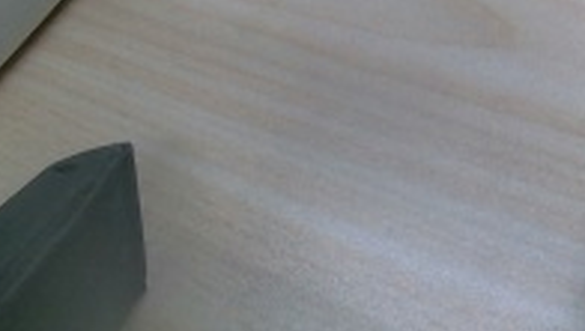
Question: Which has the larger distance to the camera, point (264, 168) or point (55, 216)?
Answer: Point (264, 168)

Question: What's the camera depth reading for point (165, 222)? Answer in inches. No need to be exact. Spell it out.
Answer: Five inches

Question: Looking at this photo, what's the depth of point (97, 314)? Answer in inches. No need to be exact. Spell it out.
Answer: Three inches

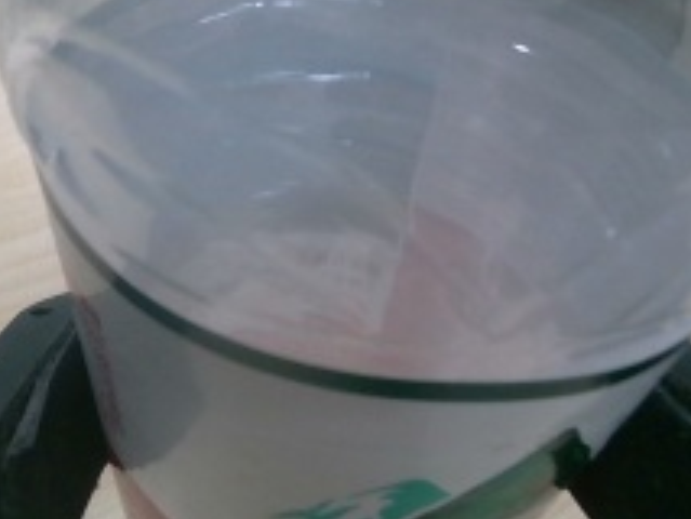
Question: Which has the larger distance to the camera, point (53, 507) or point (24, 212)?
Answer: Point (24, 212)

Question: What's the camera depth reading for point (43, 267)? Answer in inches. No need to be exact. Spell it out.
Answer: Eight inches

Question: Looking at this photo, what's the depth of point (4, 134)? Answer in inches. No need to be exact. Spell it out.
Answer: Ten inches

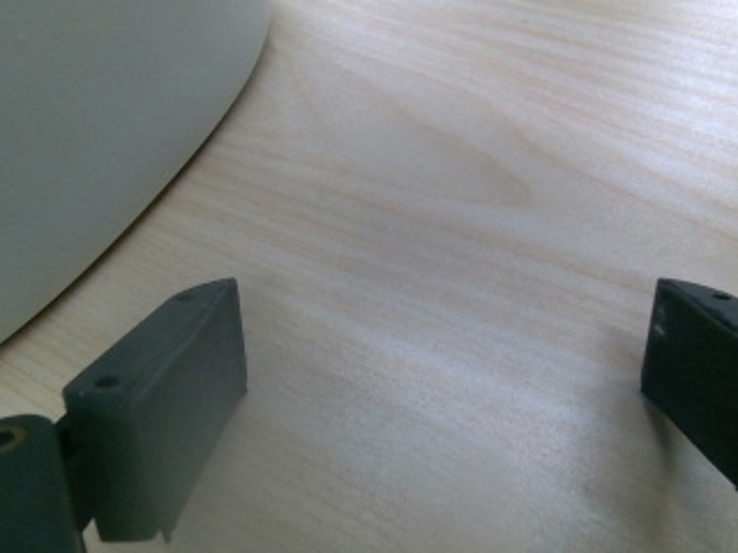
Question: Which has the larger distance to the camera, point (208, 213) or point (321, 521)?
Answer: Point (208, 213)

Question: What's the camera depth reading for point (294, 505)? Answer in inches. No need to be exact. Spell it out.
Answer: Four inches

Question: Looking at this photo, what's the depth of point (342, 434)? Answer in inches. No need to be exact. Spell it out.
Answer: Four inches

